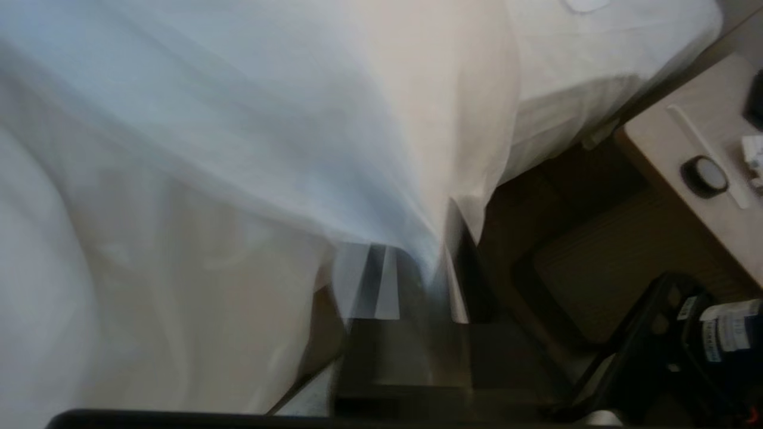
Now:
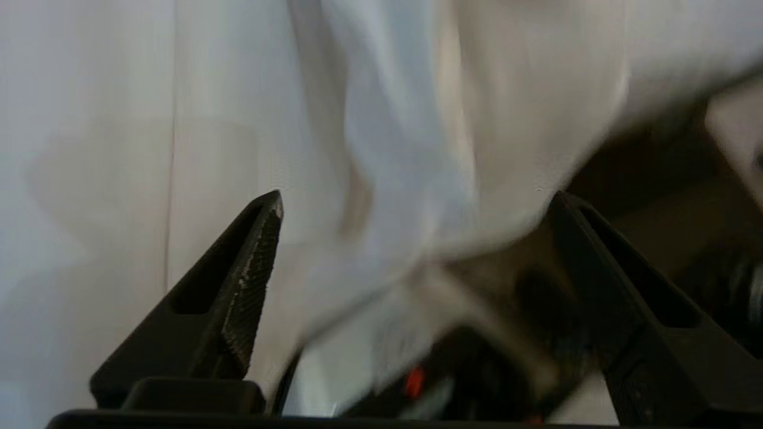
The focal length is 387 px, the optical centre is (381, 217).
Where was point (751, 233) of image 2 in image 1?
[697, 245]
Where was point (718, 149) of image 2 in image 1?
[647, 158]
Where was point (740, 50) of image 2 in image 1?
[648, 52]
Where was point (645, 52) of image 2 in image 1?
[547, 68]
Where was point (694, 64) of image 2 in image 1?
[605, 72]
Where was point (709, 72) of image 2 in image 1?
[622, 78]
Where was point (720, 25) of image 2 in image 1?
[624, 29]
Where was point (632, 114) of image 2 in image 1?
[551, 133]
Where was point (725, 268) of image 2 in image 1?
[676, 294]
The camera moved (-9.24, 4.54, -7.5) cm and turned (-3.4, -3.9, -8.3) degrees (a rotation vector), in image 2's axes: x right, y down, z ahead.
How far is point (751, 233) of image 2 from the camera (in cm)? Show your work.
In image 1: (697, 245)
Lens distortion: small
With the camera's turn undone = (697, 245) rotated by (3.4, 3.9, 8.3) degrees = (735, 273)
Shift in y = 273 - 233 = 40 px
Pixels from centre = 273 - 217 = 56 px
Depth = (focal length · move down - pixels from centre · move ahead) / shift = (387 · 4.54 - 56 · (-7.5)) / 40 = (1756.98 - (-420)) / 40 = 2176.98 / 40 = 54.4 cm
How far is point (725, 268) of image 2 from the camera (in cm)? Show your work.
In image 1: (676, 294)
Lens distortion: small
With the camera's turn undone = (676, 294) rotated by (3.4, 3.9, 8.3) degrees = (702, 319)
Shift in y = 319 - 268 = 51 px
Pixels from centre = 319 - 217 = 102 px
Depth = (focal length · move down - pixels from centre · move ahead) / shift = (387 · 4.54 - 102 · (-7.5)) / 51 = (1756.98 - (-765)) / 51 = 2521.98 / 51 = 49.5 cm
